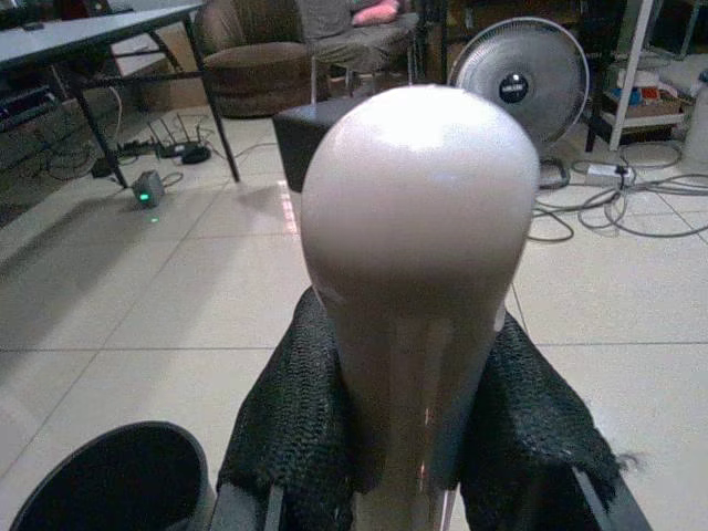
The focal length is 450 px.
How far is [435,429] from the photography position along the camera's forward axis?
0.203 ft

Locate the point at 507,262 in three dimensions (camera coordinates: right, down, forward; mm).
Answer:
(20, -1, 60)

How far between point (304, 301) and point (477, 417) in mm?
32

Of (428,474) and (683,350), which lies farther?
(683,350)

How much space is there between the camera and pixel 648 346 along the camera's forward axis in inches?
36.20

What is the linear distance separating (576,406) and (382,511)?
1.50 inches

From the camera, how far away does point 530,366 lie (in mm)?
64

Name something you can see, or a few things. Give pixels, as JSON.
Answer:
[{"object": "fan", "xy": [520, 73]}]

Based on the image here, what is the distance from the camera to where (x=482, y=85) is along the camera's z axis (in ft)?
4.630

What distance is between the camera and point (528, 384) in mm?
62

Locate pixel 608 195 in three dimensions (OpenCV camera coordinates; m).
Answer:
(0.775, -0.224, 1.384)

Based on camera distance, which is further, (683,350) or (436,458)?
(683,350)

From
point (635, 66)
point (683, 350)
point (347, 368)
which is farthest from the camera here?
point (635, 66)

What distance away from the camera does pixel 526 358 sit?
65 millimetres

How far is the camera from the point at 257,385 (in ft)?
0.226

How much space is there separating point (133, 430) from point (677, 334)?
3.390 ft

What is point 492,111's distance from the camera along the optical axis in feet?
0.209
